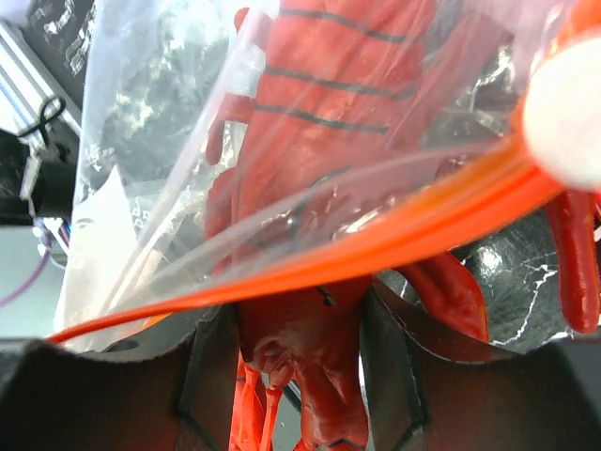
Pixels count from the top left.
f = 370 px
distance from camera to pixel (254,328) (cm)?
11.2 cm
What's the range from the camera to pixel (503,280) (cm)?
25.9 cm
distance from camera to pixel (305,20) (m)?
0.091 m
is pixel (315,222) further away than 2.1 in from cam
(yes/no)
yes
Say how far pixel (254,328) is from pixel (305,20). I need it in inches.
3.4 in
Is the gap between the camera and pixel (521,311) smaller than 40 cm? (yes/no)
yes
